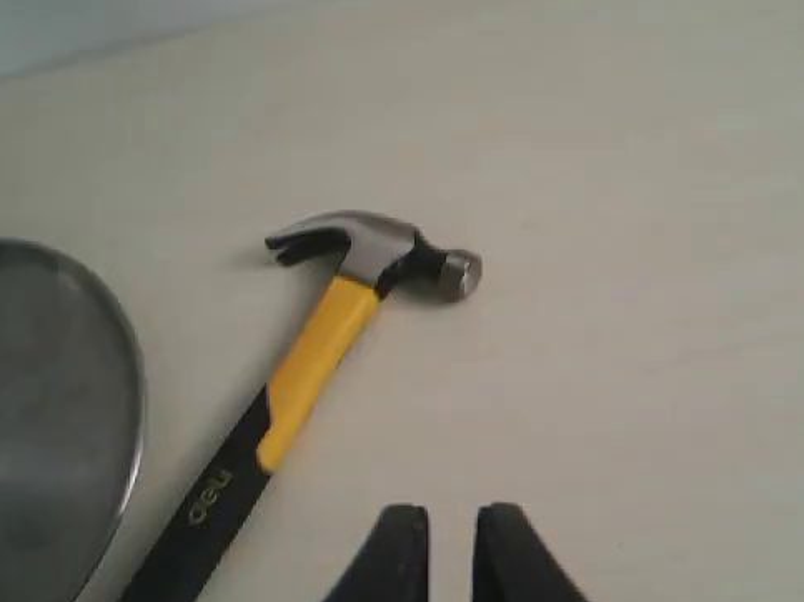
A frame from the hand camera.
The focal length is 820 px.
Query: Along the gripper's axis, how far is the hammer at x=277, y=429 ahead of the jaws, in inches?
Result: 9.3 in
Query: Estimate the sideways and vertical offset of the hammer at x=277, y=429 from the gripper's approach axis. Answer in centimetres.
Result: 7.7 cm left / 9.6 cm down
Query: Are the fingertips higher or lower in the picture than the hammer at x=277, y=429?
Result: lower
